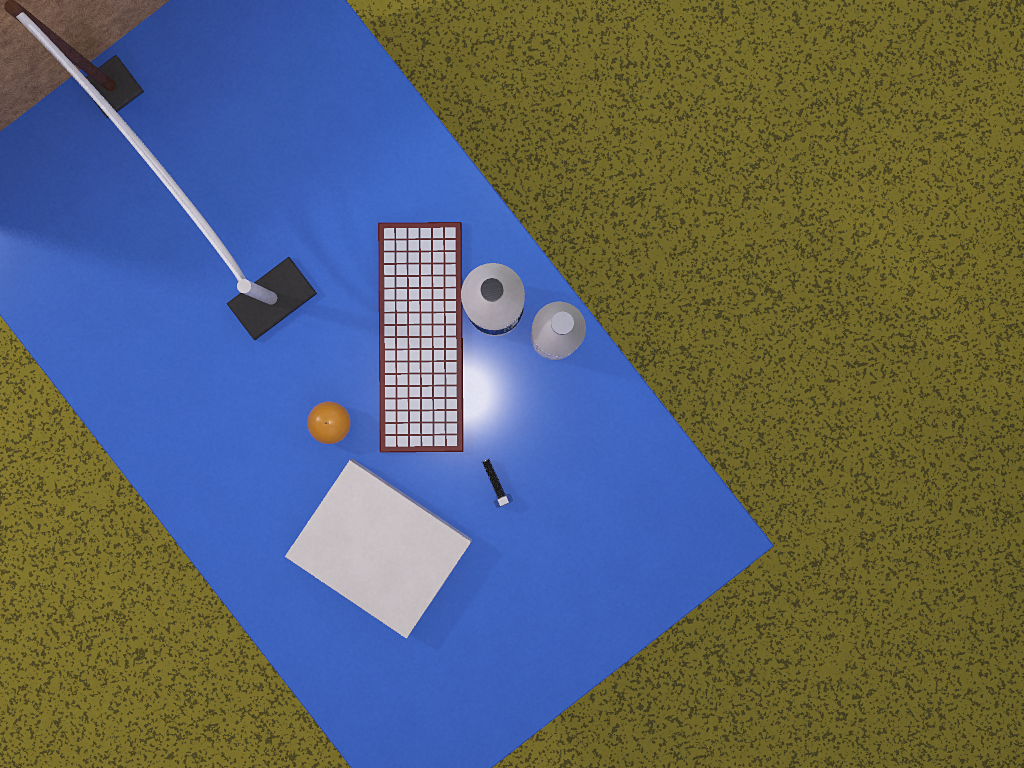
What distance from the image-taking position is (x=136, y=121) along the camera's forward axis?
193.8 cm

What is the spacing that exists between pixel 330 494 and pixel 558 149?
1028 millimetres

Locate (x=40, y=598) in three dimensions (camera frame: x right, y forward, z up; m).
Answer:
(-0.980, 2.565, -0.446)

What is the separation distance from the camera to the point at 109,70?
1924 millimetres

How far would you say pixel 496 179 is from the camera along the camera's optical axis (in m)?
2.580

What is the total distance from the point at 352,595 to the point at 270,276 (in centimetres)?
50.9

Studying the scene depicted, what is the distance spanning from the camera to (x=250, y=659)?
256.3cm

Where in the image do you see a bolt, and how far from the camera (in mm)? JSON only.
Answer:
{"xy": [496, 485], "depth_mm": 1911}

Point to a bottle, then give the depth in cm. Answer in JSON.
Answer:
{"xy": [493, 299], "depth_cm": 162.1}

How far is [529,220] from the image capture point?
2579 millimetres

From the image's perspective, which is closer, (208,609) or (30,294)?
(30,294)

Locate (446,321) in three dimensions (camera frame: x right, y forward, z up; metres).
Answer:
(-0.102, 1.915, 0.097)

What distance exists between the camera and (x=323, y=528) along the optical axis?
1.887 metres

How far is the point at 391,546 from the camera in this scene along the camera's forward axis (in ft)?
6.189

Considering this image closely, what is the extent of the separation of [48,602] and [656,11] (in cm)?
176.9

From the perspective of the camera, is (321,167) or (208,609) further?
(208,609)

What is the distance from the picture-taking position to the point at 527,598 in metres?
1.924

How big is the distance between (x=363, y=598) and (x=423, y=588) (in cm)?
9.3
